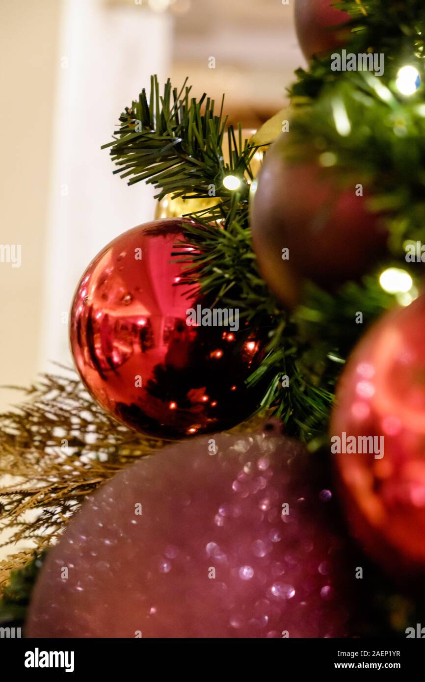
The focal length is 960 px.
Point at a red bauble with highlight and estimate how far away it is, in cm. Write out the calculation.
Location: (160, 340)
Edges: (103, 250), (218, 428)
Apparent size = sqrt((218 - 103)^2 + (428 - 250)^2) = 212 px
Real size ≈ 7.3 cm
Distance = focal length * real size / apparent size = 960 * 7.3 / 212 = 33.1 cm
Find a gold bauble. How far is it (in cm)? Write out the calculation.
Location: (204, 202)
Edges: (156, 220), (260, 150)
Apparent size = sqrt((260 - 156)^2 + (220 - 150)^2) = 125 px
Real size ≈ 6.0 cm
Distance = focal length * real size / apparent size = 960 * 6.0 / 125 = 46.1 cm
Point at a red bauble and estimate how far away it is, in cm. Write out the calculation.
Location: (201, 550)
Edges: (40, 575), (330, 531)
Apparent size = sqrt((330 - 40)^2 + (575 - 531)^2) = 293 px
Real size ≈ 8.6 cm
Distance = focal length * real size / apparent size = 960 * 8.6 / 293 = 28.2 cm
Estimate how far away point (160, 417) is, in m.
0.338
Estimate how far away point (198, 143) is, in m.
0.357
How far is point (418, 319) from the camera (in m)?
0.239
